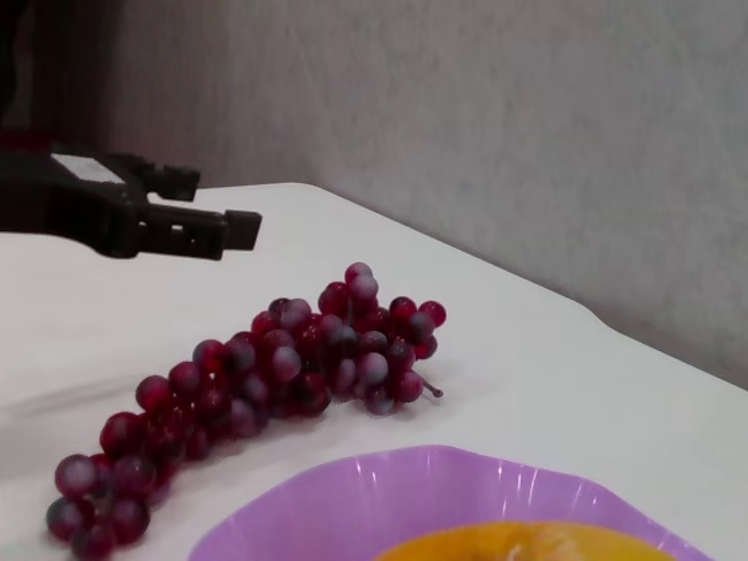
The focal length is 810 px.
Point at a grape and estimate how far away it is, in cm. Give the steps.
Location: (67, 514)
Endpoints: (56, 501), (79, 528)
Span in the image = sqrt((79 - 56)^2 + (528 - 501)^2) = 35 px
True span: about 1.7 cm
Distance = focal length * true span / span in the image = 810 * 1.7 / 35 = 39.3 cm
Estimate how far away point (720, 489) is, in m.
0.50
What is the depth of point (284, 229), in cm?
82.2
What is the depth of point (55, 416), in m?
0.47
